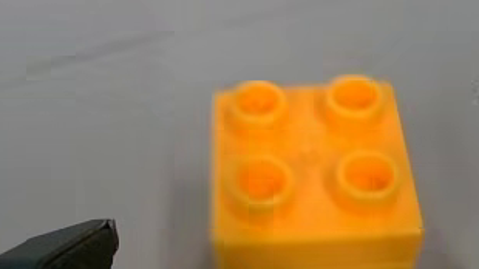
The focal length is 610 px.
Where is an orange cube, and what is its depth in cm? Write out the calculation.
Position in the image: (314, 209)
Edge pixels: (211, 213), (419, 203)
Size in pixels = √((419 - 211)² + (213 - 203)²) = 208 px
Physical size ≈ 3.5 cm
Depth = focal length × physical size / size in pixels = 610 × 3.5 / 208 = 10.3 cm
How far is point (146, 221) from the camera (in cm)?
14.3
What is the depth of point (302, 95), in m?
0.12
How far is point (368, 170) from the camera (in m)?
0.10
